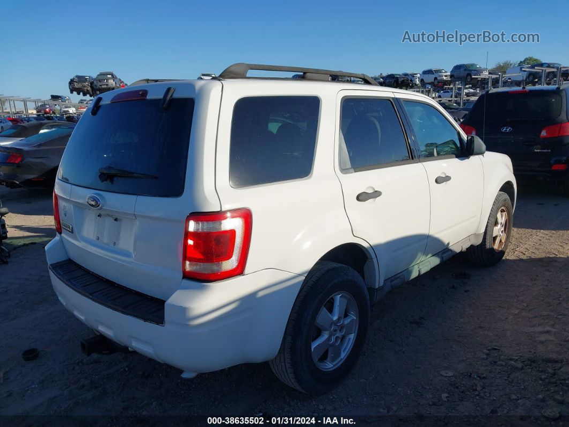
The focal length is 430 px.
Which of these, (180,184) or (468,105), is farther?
(468,105)

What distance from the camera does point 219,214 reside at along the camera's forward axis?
6.79 feet

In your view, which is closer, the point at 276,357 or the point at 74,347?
the point at 276,357

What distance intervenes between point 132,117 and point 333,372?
77.5 inches

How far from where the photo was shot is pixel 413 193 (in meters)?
3.23

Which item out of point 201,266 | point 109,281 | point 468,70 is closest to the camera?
point 201,266

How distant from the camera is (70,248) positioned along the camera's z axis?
9.47 feet

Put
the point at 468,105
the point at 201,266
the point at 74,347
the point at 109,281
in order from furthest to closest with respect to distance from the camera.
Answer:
the point at 468,105 > the point at 74,347 > the point at 109,281 > the point at 201,266

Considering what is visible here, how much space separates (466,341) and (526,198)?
572cm

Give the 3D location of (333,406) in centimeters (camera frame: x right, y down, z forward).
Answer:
(30, 118, 263)

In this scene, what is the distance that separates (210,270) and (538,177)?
704cm

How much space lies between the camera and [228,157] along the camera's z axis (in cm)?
218

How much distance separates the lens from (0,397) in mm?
2783

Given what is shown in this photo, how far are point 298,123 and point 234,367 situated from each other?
1745 millimetres

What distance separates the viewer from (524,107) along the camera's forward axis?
24.1 feet

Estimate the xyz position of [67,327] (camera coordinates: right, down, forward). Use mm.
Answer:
(-1815, 958, 3617)

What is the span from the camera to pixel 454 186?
374 cm

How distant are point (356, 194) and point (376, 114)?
83 cm

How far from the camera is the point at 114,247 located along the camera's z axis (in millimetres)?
2449

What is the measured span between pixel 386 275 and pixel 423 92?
33.2m

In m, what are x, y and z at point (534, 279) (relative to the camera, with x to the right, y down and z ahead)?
(2.51, 0.66, 4.34)

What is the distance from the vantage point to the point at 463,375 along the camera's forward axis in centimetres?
288

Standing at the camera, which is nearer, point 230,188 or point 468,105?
point 230,188
